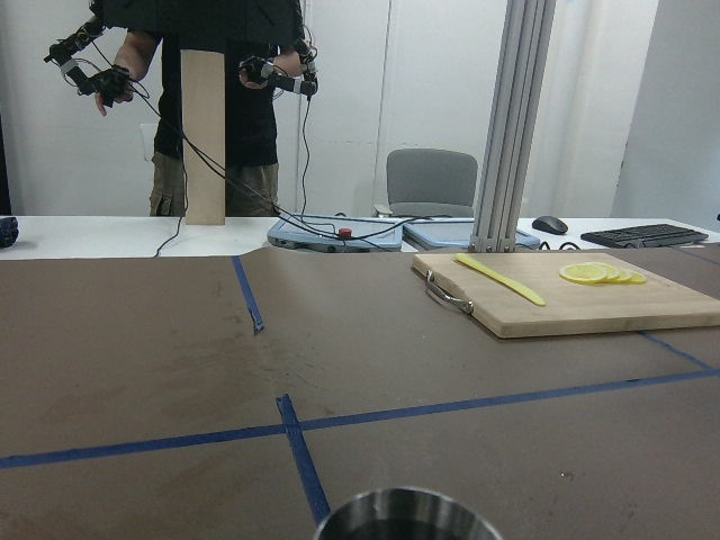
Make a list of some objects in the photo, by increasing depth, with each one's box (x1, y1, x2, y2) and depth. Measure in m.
1. metal cup: [314, 487, 502, 540], 0.290 m
2. wooden cutting board: [413, 252, 720, 338], 0.571 m
3. lemon slice: [559, 263, 608, 285], 0.678 m
4. lemon slice: [587, 262, 621, 282], 0.687 m
5. lemon slice: [627, 270, 648, 285], 0.688 m
6. yellow knife: [456, 253, 546, 306], 0.697 m
7. black keyboard: [580, 224, 708, 248], 1.483 m
8. black computer mouse: [532, 216, 568, 235], 1.498 m
9. gray office chair: [386, 148, 478, 217], 2.419 m

